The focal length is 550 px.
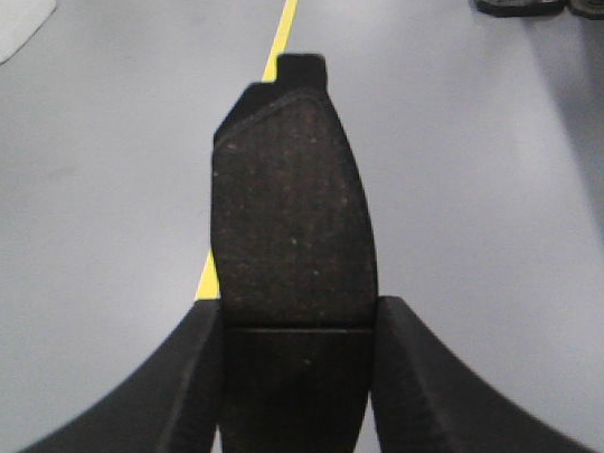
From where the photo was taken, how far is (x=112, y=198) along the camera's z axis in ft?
5.447

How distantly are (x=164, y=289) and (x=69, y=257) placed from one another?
308 millimetres

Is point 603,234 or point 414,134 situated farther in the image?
point 414,134

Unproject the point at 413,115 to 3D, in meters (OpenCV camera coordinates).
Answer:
(0.377, -0.377, 1.864)

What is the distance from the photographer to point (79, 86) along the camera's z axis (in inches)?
84.90

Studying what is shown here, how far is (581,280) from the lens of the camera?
4.408 feet

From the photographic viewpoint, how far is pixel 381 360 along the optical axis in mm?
119

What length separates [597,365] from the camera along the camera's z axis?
1189mm

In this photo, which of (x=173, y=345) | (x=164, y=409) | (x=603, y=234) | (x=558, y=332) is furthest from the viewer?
(x=603, y=234)

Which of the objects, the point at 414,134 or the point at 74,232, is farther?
the point at 414,134

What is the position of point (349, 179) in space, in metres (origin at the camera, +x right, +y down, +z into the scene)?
(0.010, -0.010, 0.119)

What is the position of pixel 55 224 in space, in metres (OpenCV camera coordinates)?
(-0.713, -0.007, 1.600)

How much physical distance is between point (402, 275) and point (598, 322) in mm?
443

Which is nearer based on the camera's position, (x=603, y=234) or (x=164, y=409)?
(x=164, y=409)

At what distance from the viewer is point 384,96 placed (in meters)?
1.957

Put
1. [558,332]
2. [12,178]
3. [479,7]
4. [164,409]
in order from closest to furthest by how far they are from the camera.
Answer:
1. [164,409]
2. [558,332]
3. [12,178]
4. [479,7]

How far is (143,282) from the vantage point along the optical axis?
1423 mm

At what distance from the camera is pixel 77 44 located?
7.958 ft

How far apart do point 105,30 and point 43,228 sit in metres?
1.297

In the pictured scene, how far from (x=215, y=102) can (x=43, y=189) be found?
2.165ft

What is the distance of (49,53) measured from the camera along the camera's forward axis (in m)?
2.385

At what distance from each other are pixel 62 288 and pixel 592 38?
2083 mm

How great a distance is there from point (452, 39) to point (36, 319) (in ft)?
5.936
